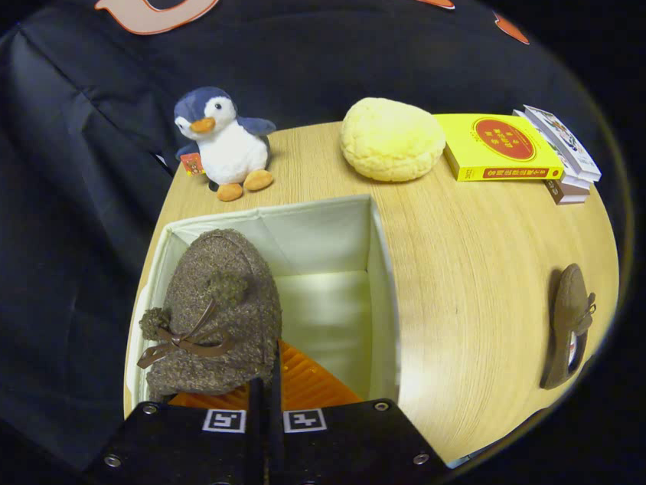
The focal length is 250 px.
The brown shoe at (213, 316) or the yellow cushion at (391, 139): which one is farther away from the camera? That's the yellow cushion.
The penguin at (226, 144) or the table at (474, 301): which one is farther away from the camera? That's the penguin.
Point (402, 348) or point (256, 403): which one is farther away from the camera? That's point (402, 348).
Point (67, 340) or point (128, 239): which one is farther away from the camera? That's point (128, 239).
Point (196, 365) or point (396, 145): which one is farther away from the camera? That's point (396, 145).
